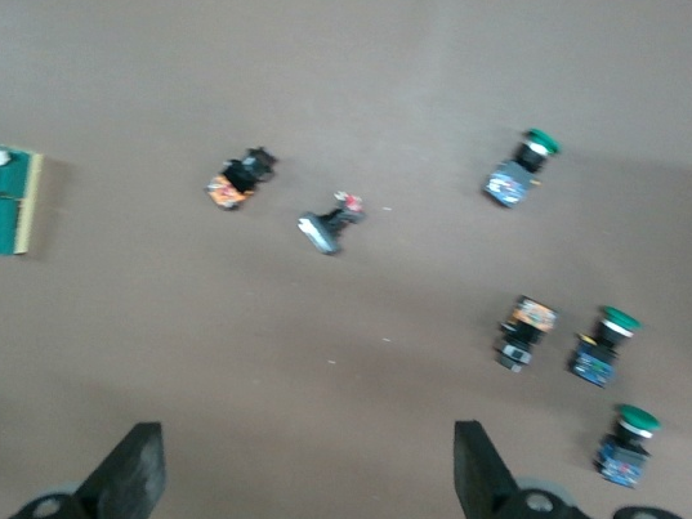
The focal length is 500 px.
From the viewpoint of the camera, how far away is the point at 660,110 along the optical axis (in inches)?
19.80

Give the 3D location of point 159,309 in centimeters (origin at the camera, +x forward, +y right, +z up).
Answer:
(58.3, -22.0, -5.9)

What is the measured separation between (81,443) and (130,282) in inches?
8.63

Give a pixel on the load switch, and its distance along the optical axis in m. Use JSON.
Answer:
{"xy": [1, 196], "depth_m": 0.549}

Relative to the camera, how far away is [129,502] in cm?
12.8

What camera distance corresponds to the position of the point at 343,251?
55.2 centimetres

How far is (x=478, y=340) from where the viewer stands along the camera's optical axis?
0.549 m

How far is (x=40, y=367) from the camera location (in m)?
0.608

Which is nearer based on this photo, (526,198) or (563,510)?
(563,510)

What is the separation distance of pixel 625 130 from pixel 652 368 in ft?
0.833

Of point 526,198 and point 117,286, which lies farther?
point 117,286

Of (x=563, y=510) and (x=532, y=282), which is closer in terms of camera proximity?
(x=563, y=510)

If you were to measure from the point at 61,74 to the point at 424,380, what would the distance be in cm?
54.1

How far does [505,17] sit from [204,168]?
1.173 ft

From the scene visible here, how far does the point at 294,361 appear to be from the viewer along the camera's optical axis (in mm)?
573

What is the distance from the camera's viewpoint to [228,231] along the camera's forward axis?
0.563m

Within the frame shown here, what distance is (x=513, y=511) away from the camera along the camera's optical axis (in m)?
0.103

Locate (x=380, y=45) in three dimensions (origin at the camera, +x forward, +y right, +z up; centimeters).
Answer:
(52.3, 3.7, 22.6)
